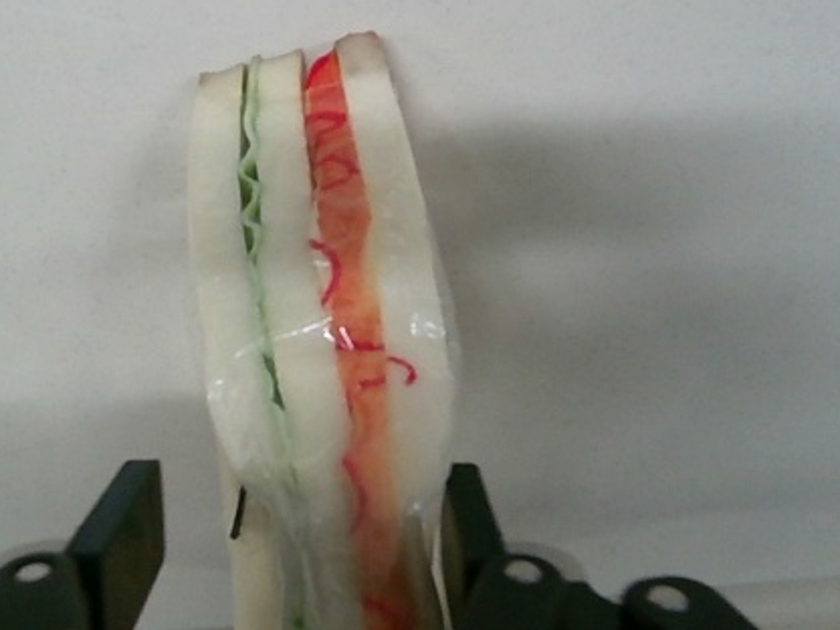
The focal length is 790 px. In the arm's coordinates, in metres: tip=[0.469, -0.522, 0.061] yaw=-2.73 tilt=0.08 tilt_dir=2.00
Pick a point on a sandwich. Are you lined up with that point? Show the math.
Sandwich: pixel (293, 513)
Where the gripper would land: (304, 495)
Offset right in the picture ≈ 0.000 m
Offset up in the picture ≈ 0.012 m, ignoring height (the point only appears below the landing spot because of the viewpoint)
Picture right, in the arm's axes = (cos(yaw), sin(yaw)) = (cos(-2.73), sin(-2.73)) = (-0.916, -0.400)
Picture up, in the arm's axes = (-sin(yaw), cos(yaw)) = (0.400, -0.916)
Move = offset right × picture right + offset up × picture up = 0.000 × (-0.916, -0.400) + 0.012 × (0.400, -0.916) = (0.005, -0.011) m
New position = tip + move = (0.469, -0.522) + (0.005, -0.011) = (0.474, -0.533) m
Length of the move = √(0.005² + (-0.011)²) = 0.012 m
Lined up (within 0.02 m)? 0.012 < 0.02, so yes
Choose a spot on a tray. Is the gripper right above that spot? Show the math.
Tray: pixel (721, 53)
Where the gripper would land: (304, 495)
Offset right in the picture ≈ 0.103 m
Offset up in the picture ≈ 0.088 m
Picture right, in the arm's axes = (cos(yaw), sin(yaw)) = (cos(-2.73), sin(-2.73)) = (-0.916, -0.400)
Picture up, in the arm's axes = (-sin(yaw), cos(yaw)) = (0.400, -0.916)
Move = offset right × picture right + offset up × picture up = 0.103 × (-0.916, -0.400) + 0.088 × (0.400, -0.916) = (-0.059, -0.122) m
New position = tip + move = (0.469, -0.522) + (-0.059, -0.122) = (0.410, -0.644) m
Length of the move = √((-0.059)² + (-0.122)²) = 0.136 m
Lined up (within 0.02 m)? 0.136 ≥ 0.02, so no
